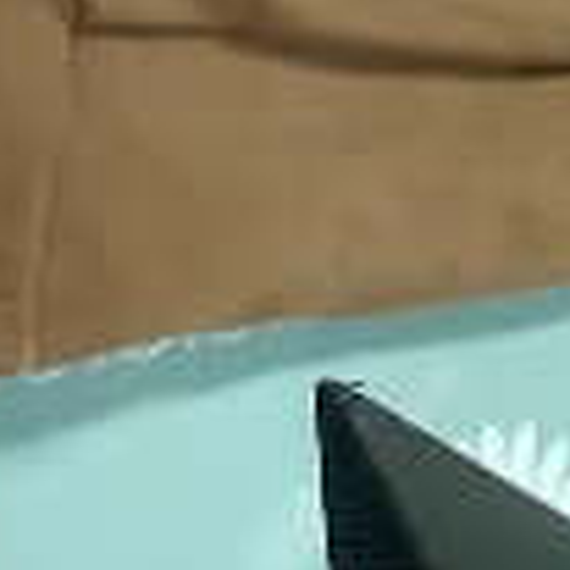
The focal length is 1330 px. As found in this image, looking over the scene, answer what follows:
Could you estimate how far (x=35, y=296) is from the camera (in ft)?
1.18

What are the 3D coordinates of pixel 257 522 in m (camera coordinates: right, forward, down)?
(-0.009, 0.419, 0.074)

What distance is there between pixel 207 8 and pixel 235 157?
4.7 cm

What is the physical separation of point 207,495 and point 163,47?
136mm

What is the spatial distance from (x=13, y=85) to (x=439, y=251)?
0.18 m

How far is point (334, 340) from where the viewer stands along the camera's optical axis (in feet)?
1.46

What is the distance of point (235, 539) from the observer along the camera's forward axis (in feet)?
1.35

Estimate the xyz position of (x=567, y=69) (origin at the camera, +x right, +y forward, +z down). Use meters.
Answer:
(0.112, 0.541, -0.086)

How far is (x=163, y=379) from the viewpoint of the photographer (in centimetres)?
39.3

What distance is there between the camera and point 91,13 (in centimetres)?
37.3

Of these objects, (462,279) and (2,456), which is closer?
(2,456)

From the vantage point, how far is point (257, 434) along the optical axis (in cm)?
41.9

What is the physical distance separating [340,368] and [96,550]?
0.11 meters

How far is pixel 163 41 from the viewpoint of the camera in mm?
392

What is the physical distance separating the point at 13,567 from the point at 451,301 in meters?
0.20

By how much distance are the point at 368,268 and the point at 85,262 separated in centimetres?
11.6

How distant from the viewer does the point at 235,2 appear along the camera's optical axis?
16.07 inches

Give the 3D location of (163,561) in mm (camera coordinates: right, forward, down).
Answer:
(-36, 392, 81)

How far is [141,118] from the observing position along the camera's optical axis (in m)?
0.39
